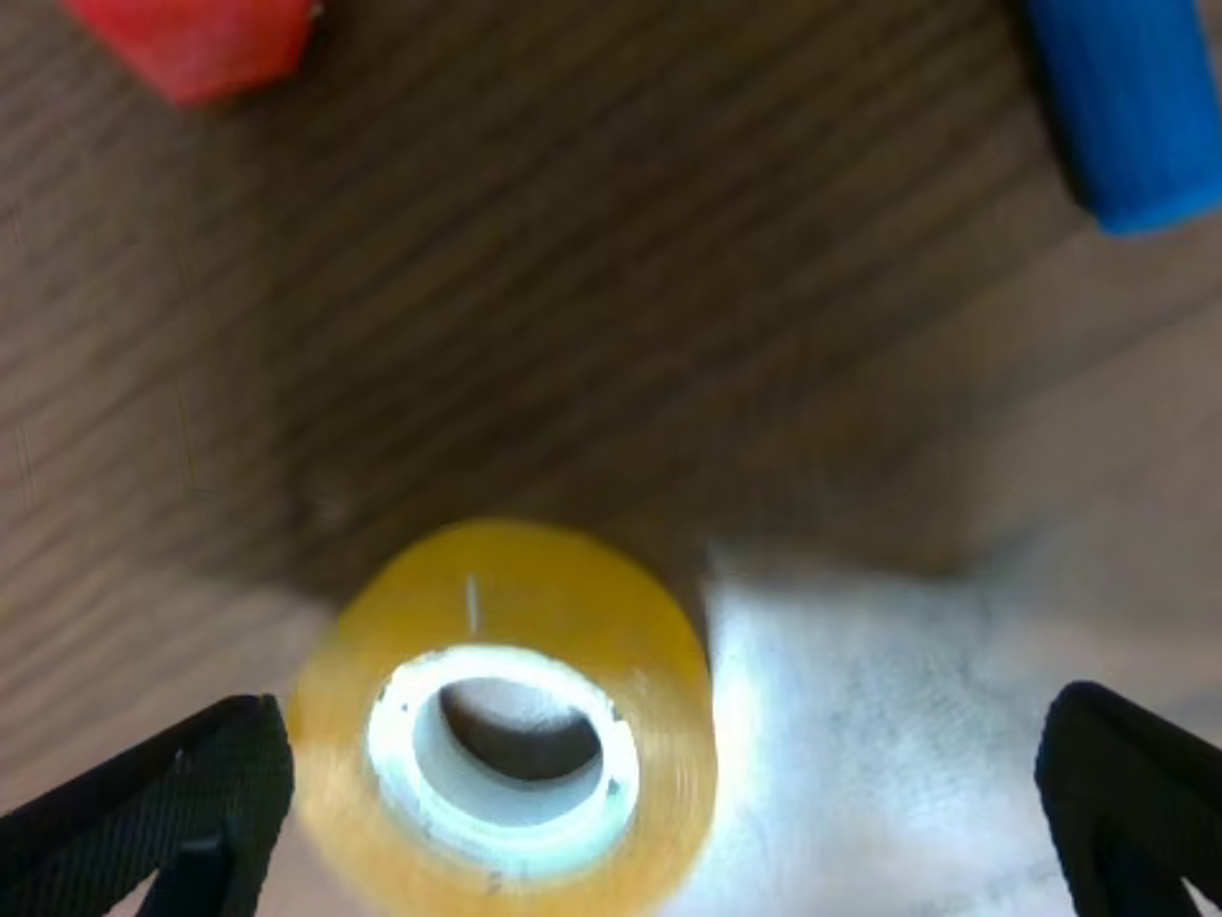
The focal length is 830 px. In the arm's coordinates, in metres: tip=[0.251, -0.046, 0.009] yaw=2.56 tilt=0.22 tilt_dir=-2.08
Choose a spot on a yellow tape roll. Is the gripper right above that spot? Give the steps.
Yellow tape roll: at (502, 584)
Where the gripper would land: (657, 714)
Gap right in the image ≈ -0.020 m
Gap up in the image ≈ 0.016 m
Image right, in the arm's axes = (cos(yaw), sin(yaw)) = (cos(2.56), sin(2.56)) = (-0.836, 0.549)
Image up, in the arm's axes = (-sin(yaw), cos(yaw)) = (-0.549, -0.836)
Move = gap right × image right + gap up × image up = -0.020 × (-0.836, 0.549) + 0.016 × (-0.549, -0.836) = (0.008, -0.024) m
New position = tip + move = (0.251, -0.046) + (0.008, -0.024) = (0.259, -0.070) m
Distance to move = √(0.008² + (-0.024)²) = 0.025 m
Lined up (within 0.02 m)? 0.025 ≥ 0.02, so no
